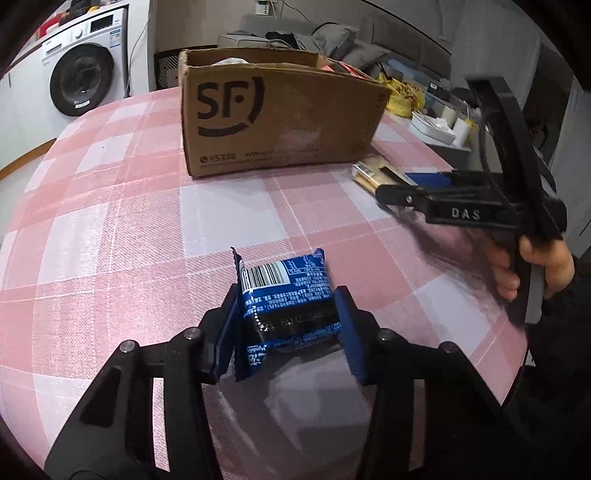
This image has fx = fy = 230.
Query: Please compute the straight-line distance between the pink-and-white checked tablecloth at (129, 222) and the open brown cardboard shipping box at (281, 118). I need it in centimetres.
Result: approximately 17.4 cm
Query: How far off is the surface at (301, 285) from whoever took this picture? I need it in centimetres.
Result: approximately 11.5 cm
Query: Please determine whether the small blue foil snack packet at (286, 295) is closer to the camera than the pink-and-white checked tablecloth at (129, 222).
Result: yes
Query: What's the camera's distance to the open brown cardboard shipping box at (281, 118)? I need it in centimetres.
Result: approximately 19.7 cm
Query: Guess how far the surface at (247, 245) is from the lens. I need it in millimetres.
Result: approximately 175 mm
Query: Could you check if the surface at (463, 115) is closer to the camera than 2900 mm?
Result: yes
